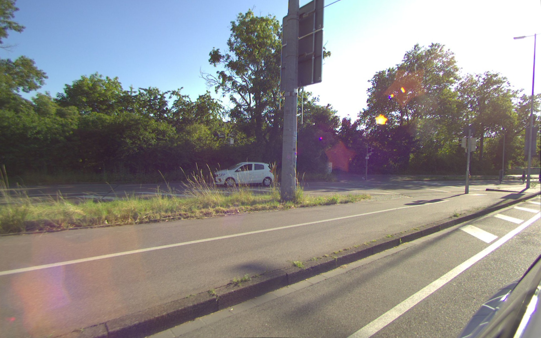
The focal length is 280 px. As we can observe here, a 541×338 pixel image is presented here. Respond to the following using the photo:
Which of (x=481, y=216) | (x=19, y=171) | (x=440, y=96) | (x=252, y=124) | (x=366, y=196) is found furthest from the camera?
(x=440, y=96)

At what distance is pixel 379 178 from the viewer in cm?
2755

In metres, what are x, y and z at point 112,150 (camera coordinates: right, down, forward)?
(-11.36, -1.09, 20.51)

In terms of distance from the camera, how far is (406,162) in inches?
1481

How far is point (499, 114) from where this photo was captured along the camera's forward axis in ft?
129

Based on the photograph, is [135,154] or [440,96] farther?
[440,96]

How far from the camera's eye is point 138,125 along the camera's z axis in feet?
60.9

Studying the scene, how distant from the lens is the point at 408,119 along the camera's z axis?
36847 mm

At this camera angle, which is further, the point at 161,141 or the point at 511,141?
the point at 511,141

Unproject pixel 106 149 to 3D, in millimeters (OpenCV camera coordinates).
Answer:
(-11045, -1054, 19243)

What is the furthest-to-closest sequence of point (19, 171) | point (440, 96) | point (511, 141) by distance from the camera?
point (511, 141)
point (440, 96)
point (19, 171)

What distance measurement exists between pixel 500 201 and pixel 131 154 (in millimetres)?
19765

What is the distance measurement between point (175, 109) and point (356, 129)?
22.9m

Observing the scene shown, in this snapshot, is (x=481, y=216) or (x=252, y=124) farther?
(x=252, y=124)

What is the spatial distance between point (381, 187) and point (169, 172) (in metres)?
14.3

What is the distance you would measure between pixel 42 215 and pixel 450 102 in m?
36.1

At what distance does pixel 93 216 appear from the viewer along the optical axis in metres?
5.69

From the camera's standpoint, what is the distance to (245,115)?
22.4 m

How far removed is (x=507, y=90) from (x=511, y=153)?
12.5 metres

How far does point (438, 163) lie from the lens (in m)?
39.9

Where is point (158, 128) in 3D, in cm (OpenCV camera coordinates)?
(-799, -268, 2065)

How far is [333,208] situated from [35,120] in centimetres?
1902

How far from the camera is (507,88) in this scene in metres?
40.2
